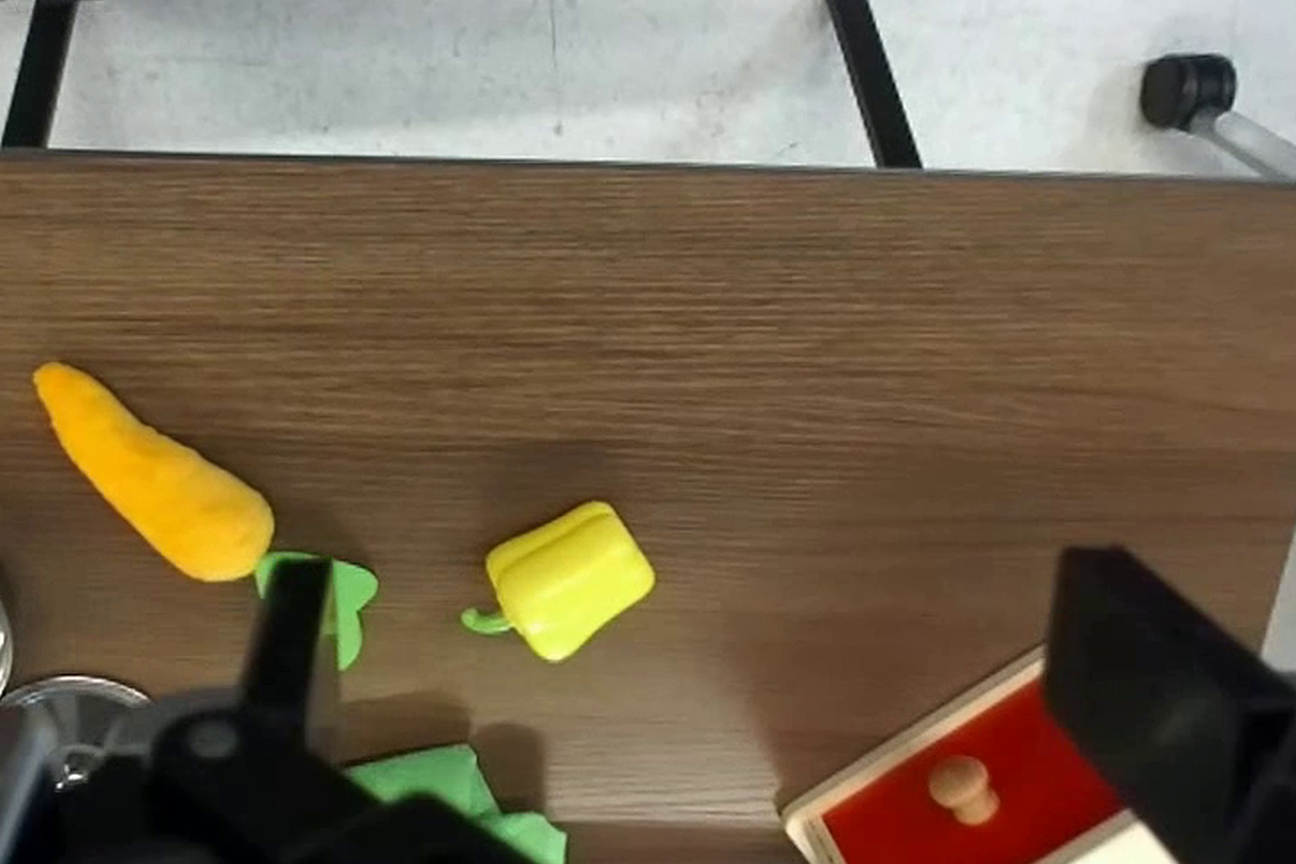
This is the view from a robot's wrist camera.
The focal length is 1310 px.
<question>Planning a pinch grasp on the yellow bell pepper near <570, 579>: how wide is it (centimeters)?</question>
<answer>4.8</answer>
<question>What's the camera's distance to the yellow bell pepper near <570, 579> (centimeters)?</question>
<answer>50.2</answer>
